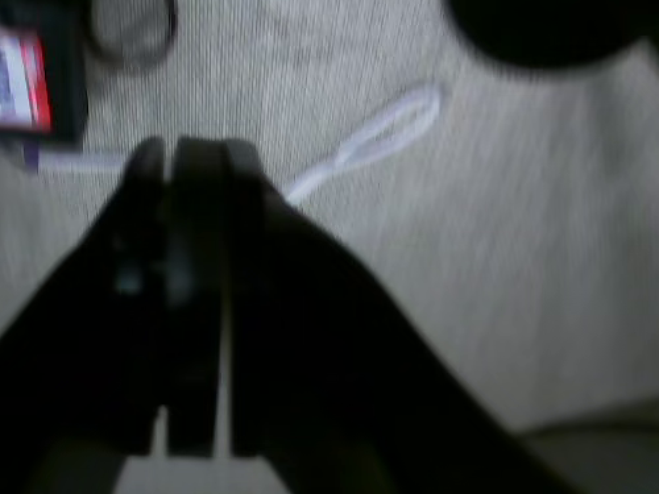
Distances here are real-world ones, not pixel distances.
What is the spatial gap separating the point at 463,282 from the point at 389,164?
20.2 centimetres

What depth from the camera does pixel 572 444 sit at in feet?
3.587

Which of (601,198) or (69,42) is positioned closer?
(69,42)

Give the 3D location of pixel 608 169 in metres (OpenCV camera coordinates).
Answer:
(0.264, -0.075, 0.760)

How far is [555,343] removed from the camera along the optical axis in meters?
0.949

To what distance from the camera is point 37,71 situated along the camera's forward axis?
1.629 ft

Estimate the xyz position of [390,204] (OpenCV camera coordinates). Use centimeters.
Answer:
(5.7, -4.2, 75.1)

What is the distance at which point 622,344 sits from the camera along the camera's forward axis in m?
0.970

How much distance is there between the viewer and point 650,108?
71.4cm

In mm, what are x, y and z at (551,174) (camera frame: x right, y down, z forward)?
(210, -70, 752)

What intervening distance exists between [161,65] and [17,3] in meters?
0.153

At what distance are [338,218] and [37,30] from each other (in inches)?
14.41

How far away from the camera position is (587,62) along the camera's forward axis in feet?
2.169

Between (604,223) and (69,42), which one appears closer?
(69,42)

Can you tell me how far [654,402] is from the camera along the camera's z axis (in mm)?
1078

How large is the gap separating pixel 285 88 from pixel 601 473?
2.405 ft

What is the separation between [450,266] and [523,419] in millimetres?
357

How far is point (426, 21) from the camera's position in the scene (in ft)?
2.028

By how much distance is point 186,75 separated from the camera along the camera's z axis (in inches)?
24.18

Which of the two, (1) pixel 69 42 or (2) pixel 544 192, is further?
(2) pixel 544 192

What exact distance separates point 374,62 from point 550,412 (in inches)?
25.10
